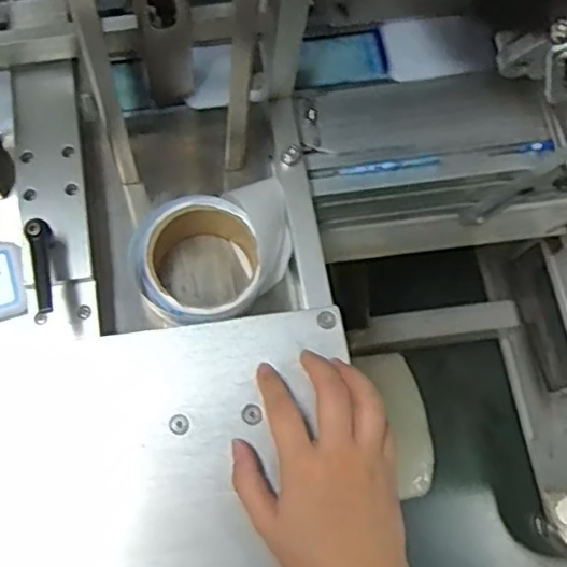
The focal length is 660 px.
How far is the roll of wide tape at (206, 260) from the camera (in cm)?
49.7
